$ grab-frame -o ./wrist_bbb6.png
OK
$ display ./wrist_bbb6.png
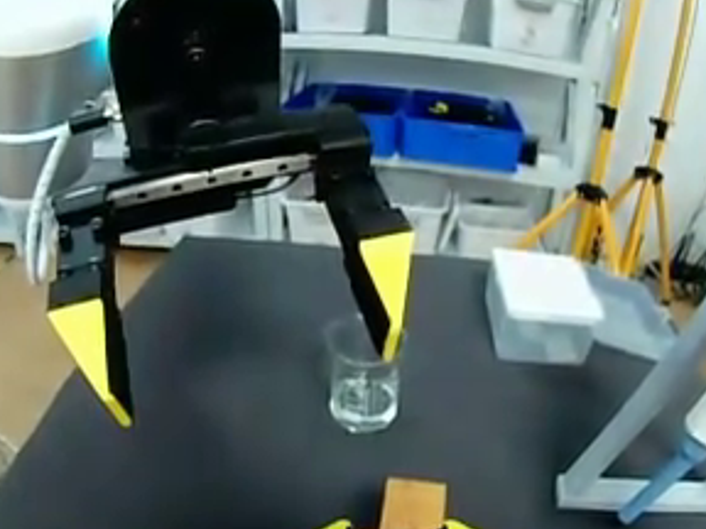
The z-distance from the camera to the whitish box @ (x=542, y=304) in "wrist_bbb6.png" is 49 centimetres.
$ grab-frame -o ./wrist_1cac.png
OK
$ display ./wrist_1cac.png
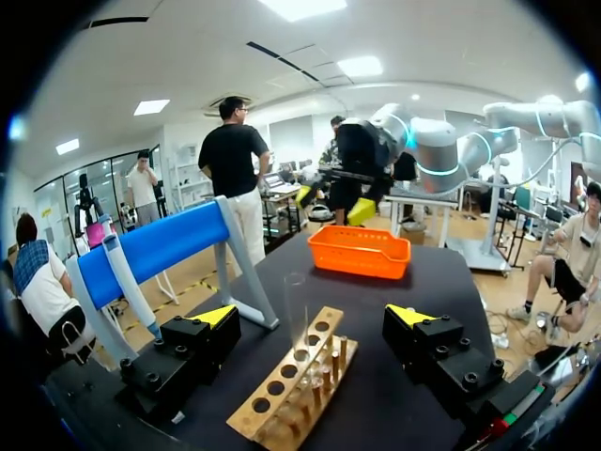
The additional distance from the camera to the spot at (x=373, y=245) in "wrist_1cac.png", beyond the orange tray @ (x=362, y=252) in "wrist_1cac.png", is 13 centimetres.
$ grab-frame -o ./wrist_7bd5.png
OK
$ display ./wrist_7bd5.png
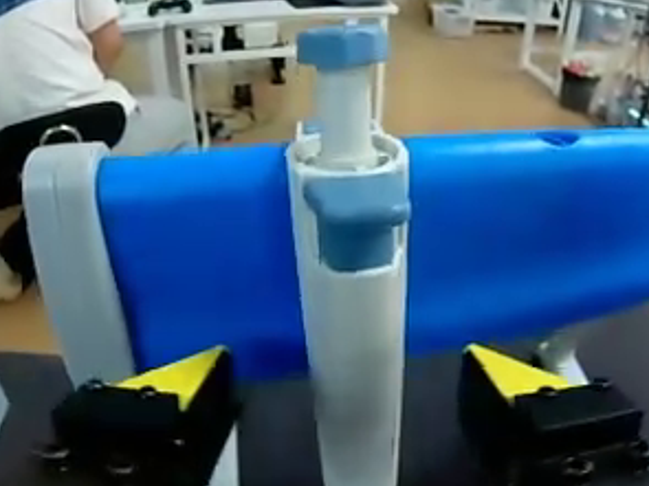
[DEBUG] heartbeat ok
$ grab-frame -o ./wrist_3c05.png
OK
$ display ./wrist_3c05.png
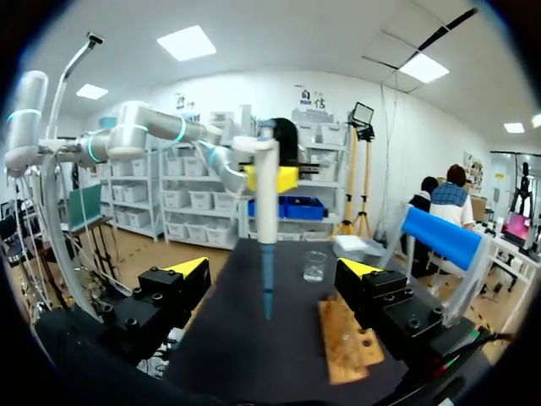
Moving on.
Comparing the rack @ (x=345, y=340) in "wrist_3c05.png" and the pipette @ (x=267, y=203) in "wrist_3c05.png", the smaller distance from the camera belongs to the pipette.
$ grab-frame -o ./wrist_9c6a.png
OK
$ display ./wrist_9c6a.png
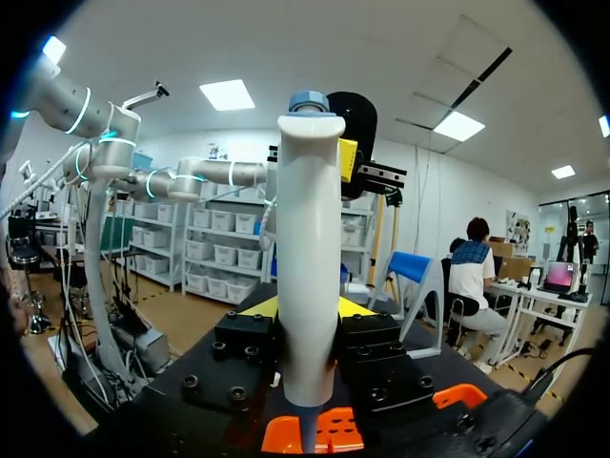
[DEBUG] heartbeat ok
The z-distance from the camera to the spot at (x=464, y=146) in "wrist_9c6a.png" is 233 centimetres.
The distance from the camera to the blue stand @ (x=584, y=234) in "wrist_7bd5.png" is 13 centimetres.
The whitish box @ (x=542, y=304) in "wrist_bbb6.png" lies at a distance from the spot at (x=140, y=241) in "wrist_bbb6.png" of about 203 centimetres.
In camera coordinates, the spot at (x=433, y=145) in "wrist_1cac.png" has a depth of 30 centimetres.
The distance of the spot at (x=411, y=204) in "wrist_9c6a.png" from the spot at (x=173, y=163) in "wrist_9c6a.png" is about 406 centimetres.
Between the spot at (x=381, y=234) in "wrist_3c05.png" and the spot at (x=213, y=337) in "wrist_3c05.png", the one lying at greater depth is the spot at (x=381, y=234) in "wrist_3c05.png".
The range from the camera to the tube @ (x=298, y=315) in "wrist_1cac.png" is 19 centimetres.
